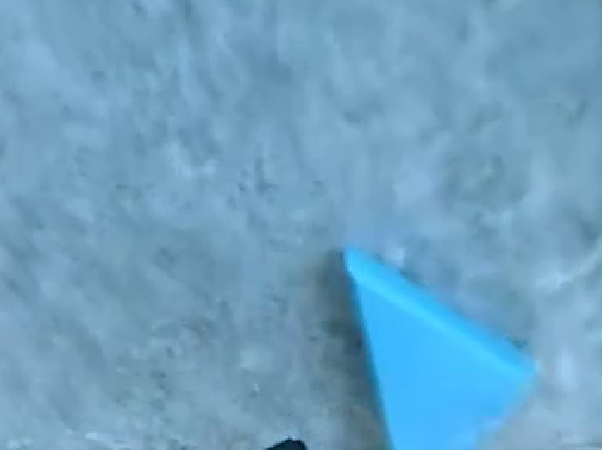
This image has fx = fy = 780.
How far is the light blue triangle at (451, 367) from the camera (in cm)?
12.3
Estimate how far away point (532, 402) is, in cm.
12.8
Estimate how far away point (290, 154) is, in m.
0.112
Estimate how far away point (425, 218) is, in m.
0.116
